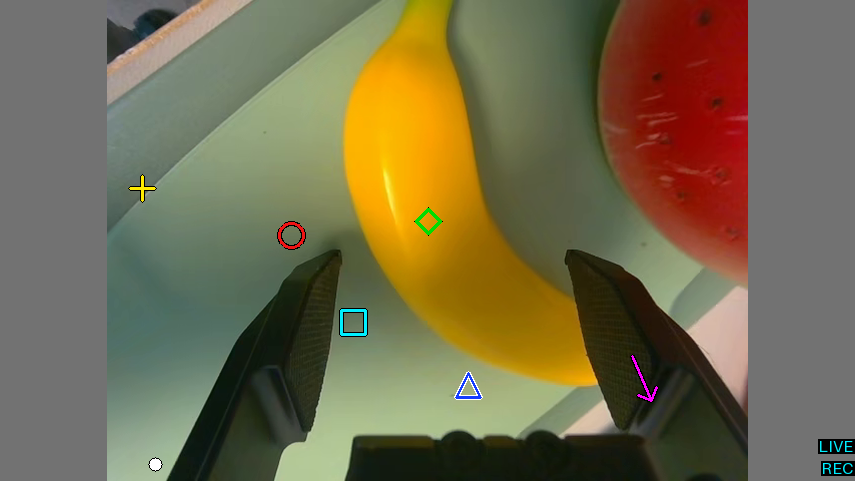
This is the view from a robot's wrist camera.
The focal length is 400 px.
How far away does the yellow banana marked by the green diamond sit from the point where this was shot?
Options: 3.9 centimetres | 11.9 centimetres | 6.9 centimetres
11.9 centimetres
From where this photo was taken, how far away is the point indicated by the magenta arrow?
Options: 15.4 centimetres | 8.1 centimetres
8.1 centimetres
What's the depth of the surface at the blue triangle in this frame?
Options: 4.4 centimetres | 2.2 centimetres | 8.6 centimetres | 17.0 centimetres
17.0 centimetres
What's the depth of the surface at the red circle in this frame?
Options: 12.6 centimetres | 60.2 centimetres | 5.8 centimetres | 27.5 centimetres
12.6 centimetres
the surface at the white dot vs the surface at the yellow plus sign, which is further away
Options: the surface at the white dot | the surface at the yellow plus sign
the surface at the white dot
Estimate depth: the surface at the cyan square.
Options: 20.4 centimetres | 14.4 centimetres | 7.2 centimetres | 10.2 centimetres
14.4 centimetres
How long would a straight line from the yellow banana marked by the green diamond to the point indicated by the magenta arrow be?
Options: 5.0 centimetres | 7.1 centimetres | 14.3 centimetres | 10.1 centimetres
7.1 centimetres
